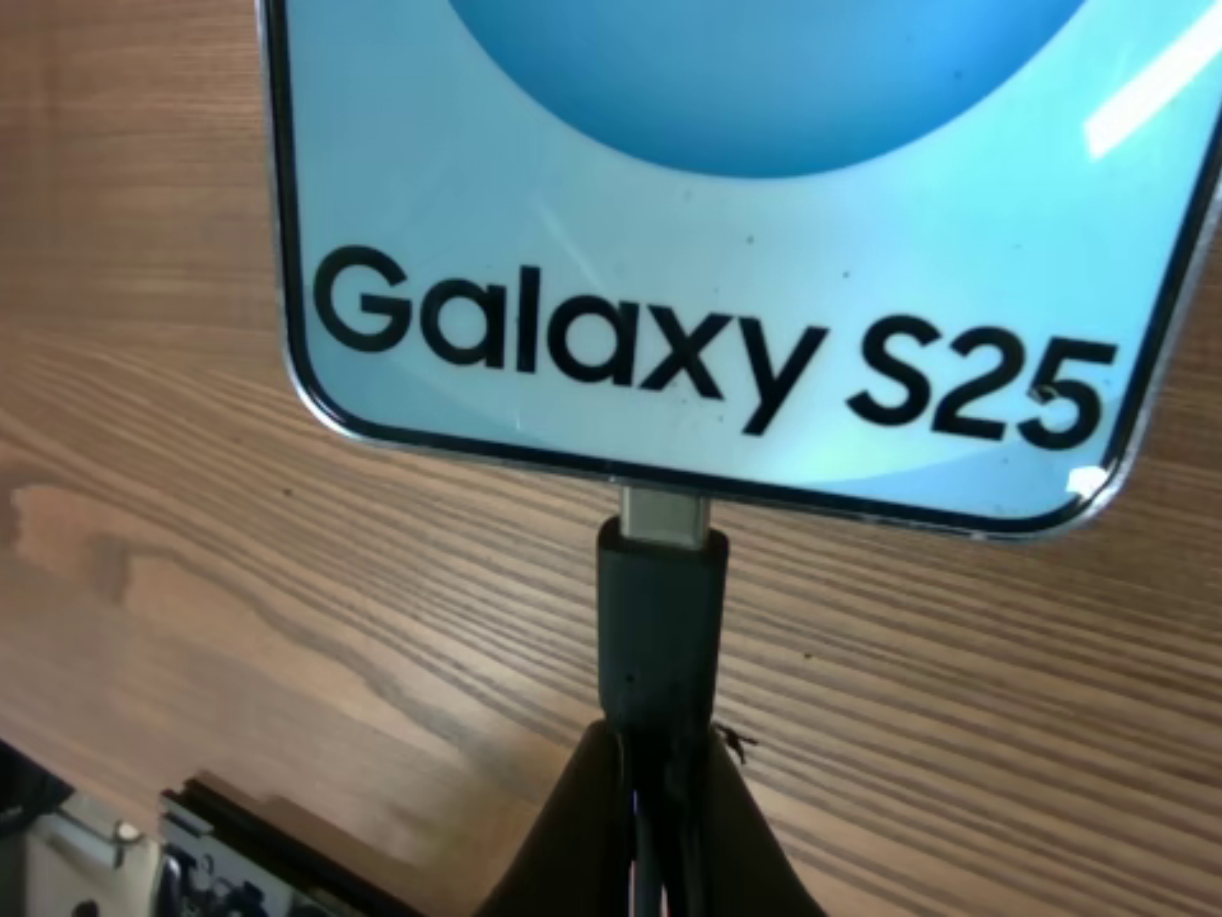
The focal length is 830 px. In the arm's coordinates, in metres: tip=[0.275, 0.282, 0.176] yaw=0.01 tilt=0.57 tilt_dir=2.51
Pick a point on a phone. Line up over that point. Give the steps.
Phone: pixel (754, 250)
Where the gripper would land: (925, 517)
Offset right in the picture ~ 0.021 m (measured in the arm's xy plane; from this camera angle, the point appears left of the landing spot)
Offset up in the picture ~ 0.053 m
Picture right, in the arm's axes = (cos(yaw), sin(yaw)) = (cos(0.01), sin(0.01)) = (1.000, 0.010)
Picture up, in the arm's axes = (-sin(yaw), cos(yaw)) = (-0.010, 1.000)
Move = offset right * picture right + offset up * picture up = 0.021 * (1.000, 0.010) + 0.053 * (-0.010, 1.000) = (0.020, 0.053) m
Goal = tip + move = (0.275, 0.282) + (0.020, 0.053) = (0.295, 0.335) m
Distance to move = sqrt(0.020**2 + 0.053**2) = 0.057 m
Lined up before the move (within 0.02 m)? 0.057 >= 0.02, so no
